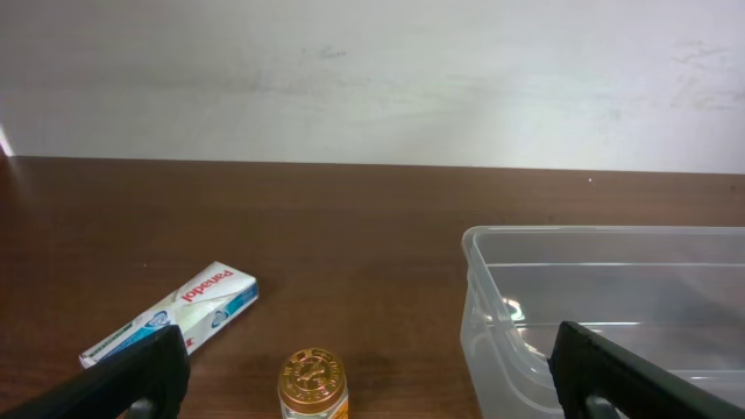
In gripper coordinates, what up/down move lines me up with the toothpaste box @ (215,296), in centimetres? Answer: 12.9 centimetres down
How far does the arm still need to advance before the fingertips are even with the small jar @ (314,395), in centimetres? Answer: roughly 7.6 centimetres
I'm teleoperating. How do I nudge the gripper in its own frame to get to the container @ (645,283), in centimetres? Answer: 22.7 centimetres right, 12.1 centimetres down, 18.5 centimetres forward
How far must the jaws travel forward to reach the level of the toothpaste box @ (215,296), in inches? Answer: roughly 7.0 inches
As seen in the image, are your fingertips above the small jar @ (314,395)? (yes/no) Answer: yes
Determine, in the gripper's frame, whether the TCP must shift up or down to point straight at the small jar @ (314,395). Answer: down
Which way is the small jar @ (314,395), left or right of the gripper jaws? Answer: left
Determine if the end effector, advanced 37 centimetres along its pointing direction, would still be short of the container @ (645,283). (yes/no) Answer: no
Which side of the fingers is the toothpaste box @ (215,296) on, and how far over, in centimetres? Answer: 13.1 centimetres left
